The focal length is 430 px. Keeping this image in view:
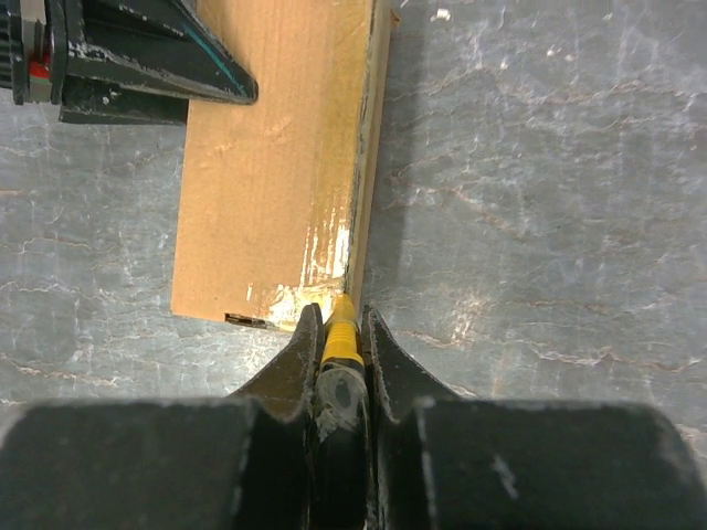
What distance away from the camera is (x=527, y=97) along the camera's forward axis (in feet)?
0.797

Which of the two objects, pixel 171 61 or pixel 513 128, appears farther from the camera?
pixel 513 128

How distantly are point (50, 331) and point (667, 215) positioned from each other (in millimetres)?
394

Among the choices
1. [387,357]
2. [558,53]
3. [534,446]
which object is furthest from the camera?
[558,53]

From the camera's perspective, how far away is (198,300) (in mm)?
222

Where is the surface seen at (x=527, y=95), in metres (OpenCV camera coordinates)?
(0.100, -0.096, 0.243)

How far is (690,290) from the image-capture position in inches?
9.31

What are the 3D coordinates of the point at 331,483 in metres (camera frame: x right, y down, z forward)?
(-0.004, 0.039, 0.078)

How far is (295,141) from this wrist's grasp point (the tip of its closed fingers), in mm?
102

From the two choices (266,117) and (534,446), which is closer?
(534,446)

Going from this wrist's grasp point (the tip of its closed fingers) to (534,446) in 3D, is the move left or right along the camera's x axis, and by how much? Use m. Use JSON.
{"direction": "right", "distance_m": 0.016}

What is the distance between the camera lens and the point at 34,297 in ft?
0.969

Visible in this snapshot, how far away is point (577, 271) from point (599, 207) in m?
0.038

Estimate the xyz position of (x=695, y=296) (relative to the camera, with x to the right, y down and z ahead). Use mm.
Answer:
(190, 17, 236)

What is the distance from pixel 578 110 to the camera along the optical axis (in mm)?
239

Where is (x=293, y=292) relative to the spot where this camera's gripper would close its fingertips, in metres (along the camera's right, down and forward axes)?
(-0.026, -0.005, 0.063)

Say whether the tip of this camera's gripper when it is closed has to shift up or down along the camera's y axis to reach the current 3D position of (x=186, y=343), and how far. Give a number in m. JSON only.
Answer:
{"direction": "down", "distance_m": 0.033}

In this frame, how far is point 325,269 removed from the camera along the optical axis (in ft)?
0.686

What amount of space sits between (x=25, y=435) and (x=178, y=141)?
27.2 cm

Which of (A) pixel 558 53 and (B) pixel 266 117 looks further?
(A) pixel 558 53

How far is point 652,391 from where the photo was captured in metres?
0.242

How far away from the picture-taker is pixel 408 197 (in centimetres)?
25.5

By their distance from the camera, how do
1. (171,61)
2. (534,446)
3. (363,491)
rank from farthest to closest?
(171,61) → (363,491) → (534,446)

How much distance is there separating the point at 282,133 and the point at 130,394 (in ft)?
0.675

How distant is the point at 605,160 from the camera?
9.40 inches

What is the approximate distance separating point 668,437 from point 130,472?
4.0cm
